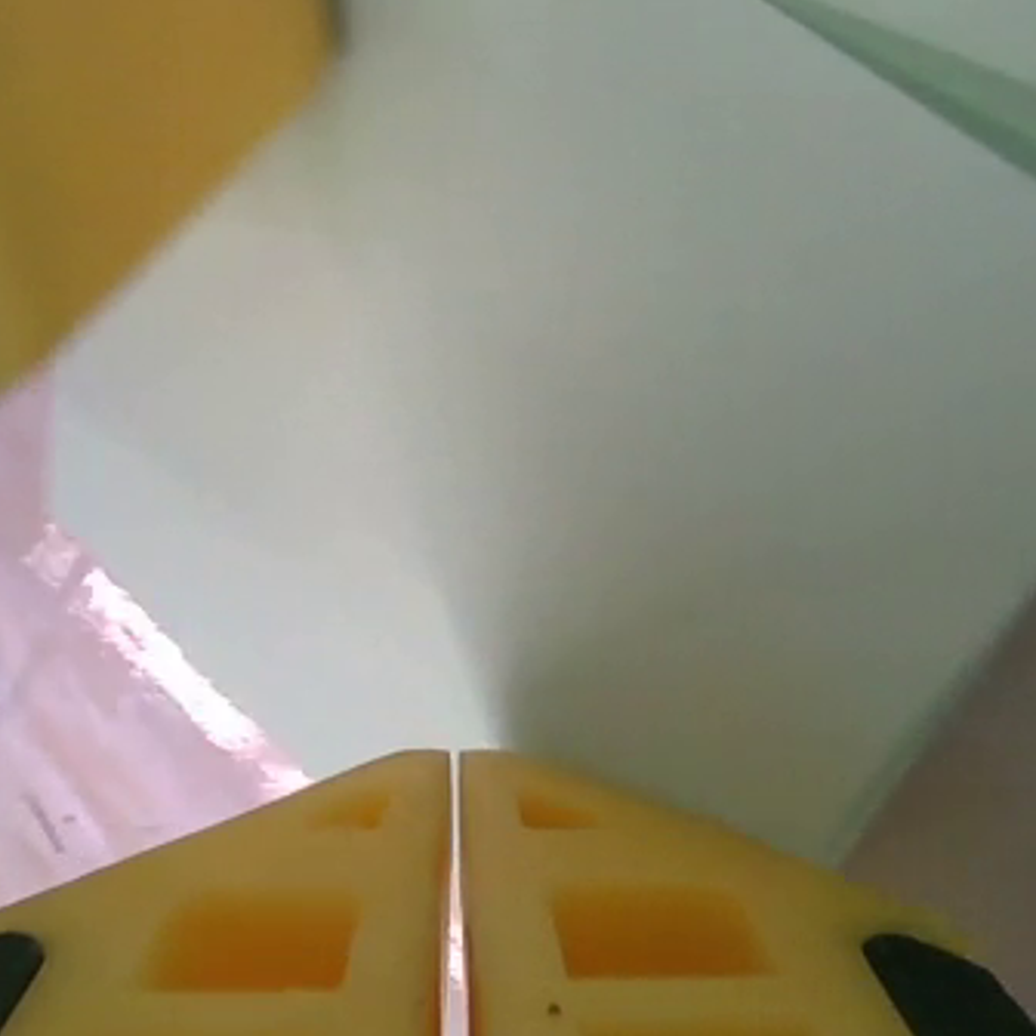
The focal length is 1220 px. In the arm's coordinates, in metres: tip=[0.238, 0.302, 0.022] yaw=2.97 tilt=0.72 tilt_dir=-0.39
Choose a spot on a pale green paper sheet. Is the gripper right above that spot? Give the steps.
Pale green paper sheet: at (624, 402)
Where the gripper would land: (550, 739)
Error right in the picture ≈ 0.007 m
Error up in the picture ≈ 0.032 m
Picture right, in the arm's axes = (cos(yaw), sin(yaw)) = (cos(2.97), sin(2.97)) = (-0.985, 0.171)
Picture up, in the arm's axes = (-sin(yaw), cos(yaw)) = (-0.171, -0.985)
Move = error right × picture right + error up × picture up = 0.007 × (-0.985, 0.171) + 0.032 × (-0.171, -0.985) = (-0.012, -0.030) m
Goal = tip + move = (0.238, 0.302) + (-0.012, -0.030) = (0.226, 0.272) m
Length of the move = √((-0.012)² + (-0.030)²) = 0.032 m
Lined up (within 0.02 m)? 0.032 ≥ 0.02, so no
